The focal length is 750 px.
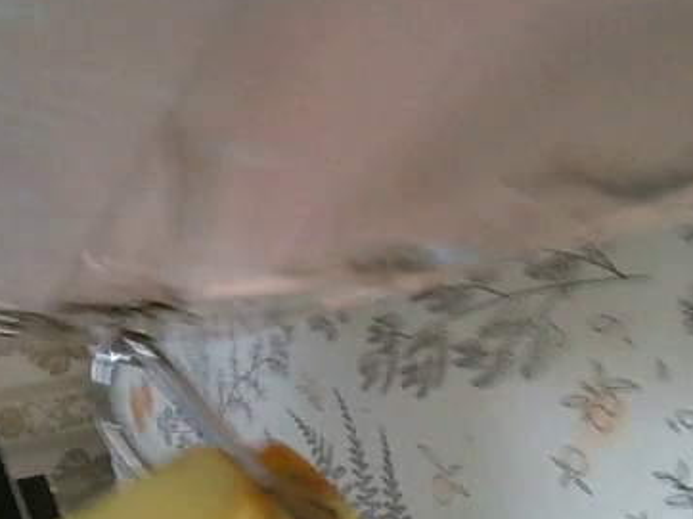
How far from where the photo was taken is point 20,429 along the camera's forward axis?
683 millimetres

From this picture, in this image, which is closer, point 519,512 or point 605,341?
point 605,341

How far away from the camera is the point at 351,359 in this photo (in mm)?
230

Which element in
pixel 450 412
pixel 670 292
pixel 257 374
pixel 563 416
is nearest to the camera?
pixel 670 292

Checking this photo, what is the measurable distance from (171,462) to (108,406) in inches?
21.17

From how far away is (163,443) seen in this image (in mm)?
454

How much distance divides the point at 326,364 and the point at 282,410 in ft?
0.15

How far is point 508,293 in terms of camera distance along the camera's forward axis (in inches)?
6.44

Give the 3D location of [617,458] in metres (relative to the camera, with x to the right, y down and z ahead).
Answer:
(0.052, 0.038, 0.141)

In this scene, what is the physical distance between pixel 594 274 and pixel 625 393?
0.075 feet

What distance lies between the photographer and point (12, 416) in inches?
26.91

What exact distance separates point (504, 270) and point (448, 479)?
6.1cm

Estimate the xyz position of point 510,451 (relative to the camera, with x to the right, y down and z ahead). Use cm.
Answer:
(3.7, 4.4, 16.8)

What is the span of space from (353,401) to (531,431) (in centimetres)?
8.1

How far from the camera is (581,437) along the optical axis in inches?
5.85

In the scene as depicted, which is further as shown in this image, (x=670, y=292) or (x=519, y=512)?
(x=519, y=512)

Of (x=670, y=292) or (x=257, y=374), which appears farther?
(x=257, y=374)

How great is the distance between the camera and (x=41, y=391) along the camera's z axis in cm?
70.1

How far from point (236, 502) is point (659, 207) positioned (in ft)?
0.28

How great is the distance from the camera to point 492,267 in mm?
167

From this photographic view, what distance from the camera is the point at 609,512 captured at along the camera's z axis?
14.4 cm

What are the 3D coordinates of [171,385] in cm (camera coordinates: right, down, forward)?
(-2.9, 2.1, 12.2)

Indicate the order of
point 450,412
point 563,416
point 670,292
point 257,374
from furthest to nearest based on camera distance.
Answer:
point 257,374, point 450,412, point 563,416, point 670,292
